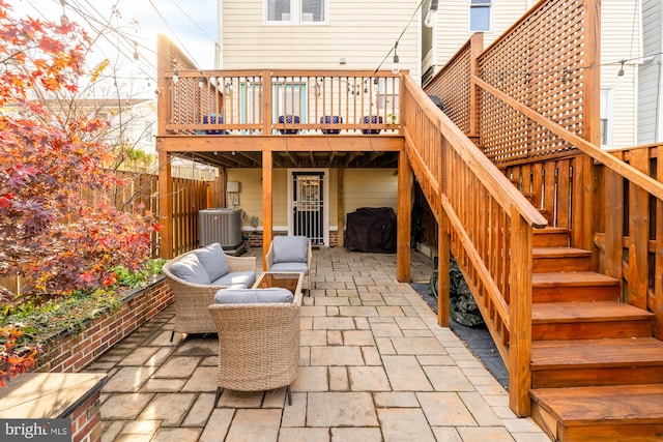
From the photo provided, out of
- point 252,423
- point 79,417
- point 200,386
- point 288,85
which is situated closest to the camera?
point 79,417

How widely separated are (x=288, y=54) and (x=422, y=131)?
5.07m

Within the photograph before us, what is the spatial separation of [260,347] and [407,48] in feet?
26.4

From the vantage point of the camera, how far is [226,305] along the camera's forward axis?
84.9 inches

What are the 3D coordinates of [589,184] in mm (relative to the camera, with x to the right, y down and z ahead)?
(2334, -327, 2998)

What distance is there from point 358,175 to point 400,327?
586 cm

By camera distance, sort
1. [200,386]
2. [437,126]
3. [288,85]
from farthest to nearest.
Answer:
[288,85] > [437,126] > [200,386]

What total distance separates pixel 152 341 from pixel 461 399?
110 inches

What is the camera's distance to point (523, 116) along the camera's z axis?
402 cm

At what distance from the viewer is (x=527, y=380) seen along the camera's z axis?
85.1 inches

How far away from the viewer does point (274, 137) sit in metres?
5.50

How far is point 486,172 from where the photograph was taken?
2.56 meters

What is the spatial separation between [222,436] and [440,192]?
307 centimetres

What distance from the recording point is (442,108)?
22.0 ft

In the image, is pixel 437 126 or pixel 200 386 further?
pixel 437 126

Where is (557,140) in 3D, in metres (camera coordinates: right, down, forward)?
(2.35, -0.84, 3.44)

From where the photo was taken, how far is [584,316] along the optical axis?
8.14ft

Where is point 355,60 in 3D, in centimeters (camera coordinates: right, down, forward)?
(59, -391, 809)

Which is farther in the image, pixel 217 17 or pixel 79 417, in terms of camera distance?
pixel 217 17

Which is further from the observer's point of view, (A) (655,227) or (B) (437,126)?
(B) (437,126)

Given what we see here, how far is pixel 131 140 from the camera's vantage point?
6375mm

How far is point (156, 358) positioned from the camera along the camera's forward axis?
113 inches

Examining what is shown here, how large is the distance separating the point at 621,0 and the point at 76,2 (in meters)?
10.4
